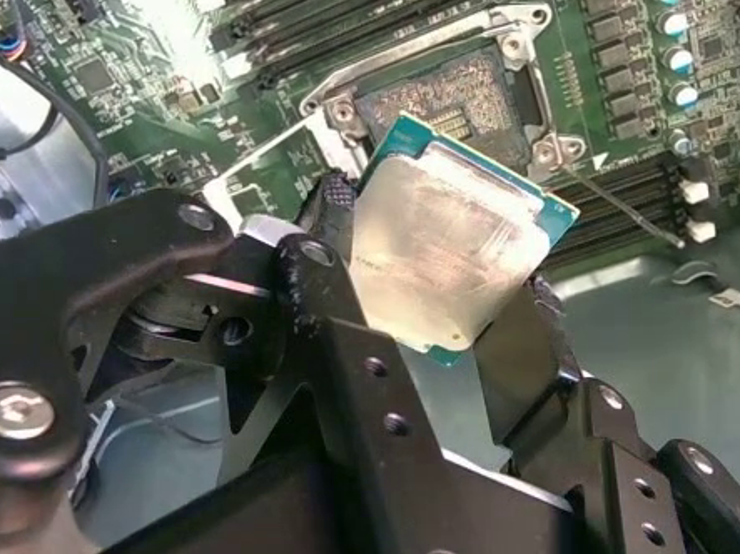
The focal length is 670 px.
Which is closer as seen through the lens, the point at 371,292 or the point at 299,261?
the point at 299,261

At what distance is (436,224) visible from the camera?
0.14 m

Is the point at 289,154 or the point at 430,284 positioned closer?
the point at 430,284

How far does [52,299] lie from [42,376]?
0.042 feet

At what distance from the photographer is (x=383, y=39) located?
25.3 centimetres

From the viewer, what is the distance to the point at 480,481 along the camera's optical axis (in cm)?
8.7

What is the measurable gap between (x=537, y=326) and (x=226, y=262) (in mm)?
66

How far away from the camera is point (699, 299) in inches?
10.75

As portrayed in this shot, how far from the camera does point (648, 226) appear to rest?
11.37 inches

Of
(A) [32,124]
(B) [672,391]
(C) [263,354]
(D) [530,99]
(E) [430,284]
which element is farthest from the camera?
(A) [32,124]

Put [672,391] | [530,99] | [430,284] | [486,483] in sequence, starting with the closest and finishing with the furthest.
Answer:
1. [486,483]
2. [430,284]
3. [672,391]
4. [530,99]

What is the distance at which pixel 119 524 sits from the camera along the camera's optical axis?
0.30m

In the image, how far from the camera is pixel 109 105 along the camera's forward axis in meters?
0.27

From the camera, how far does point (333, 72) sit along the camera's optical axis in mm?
261

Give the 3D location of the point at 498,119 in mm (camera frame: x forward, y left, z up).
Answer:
(266, -51, 63)

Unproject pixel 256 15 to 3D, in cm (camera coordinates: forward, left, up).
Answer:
(24.7, 4.2, 9.6)

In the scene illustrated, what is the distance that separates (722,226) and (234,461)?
0.27m

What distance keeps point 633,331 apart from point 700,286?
3.7 cm

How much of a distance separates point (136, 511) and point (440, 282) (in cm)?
22.7

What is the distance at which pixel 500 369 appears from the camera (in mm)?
142

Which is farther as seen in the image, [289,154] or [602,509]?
[289,154]

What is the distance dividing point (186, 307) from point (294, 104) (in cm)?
18.4

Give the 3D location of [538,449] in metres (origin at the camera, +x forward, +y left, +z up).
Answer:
(0.117, -0.030, -0.031)
